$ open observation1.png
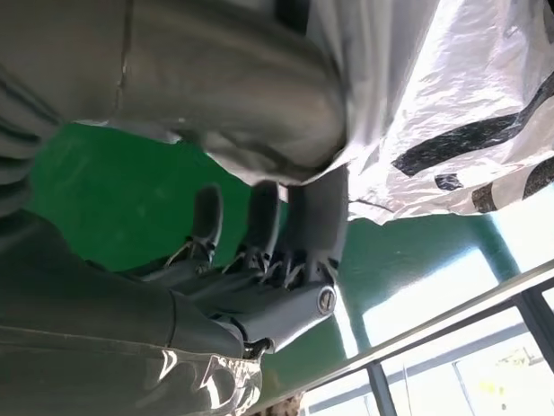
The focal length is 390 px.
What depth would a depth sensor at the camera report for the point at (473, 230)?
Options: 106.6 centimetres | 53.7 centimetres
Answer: 53.7 centimetres
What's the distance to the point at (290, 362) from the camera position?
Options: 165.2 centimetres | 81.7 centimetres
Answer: 81.7 centimetres
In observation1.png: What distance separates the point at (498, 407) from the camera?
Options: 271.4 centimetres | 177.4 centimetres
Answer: 271.4 centimetres
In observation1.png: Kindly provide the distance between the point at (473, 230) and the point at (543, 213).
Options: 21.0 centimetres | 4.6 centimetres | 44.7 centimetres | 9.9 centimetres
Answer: 9.9 centimetres
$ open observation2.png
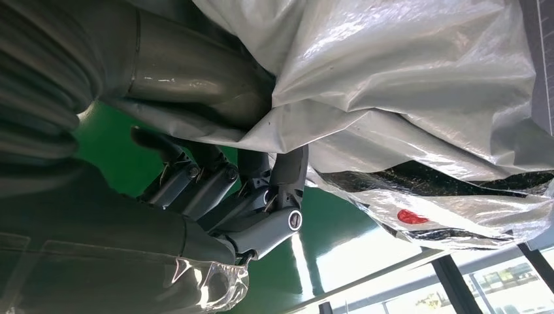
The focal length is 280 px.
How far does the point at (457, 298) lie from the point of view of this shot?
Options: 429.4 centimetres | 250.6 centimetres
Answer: 250.6 centimetres
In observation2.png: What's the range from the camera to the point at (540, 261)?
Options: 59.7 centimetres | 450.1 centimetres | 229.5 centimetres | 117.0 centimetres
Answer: 229.5 centimetres
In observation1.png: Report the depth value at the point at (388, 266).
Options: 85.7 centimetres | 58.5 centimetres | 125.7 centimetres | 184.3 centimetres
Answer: 58.5 centimetres
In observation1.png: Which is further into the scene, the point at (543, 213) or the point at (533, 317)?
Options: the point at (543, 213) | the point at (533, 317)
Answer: the point at (533, 317)
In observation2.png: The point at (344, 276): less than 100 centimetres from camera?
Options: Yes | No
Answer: Yes
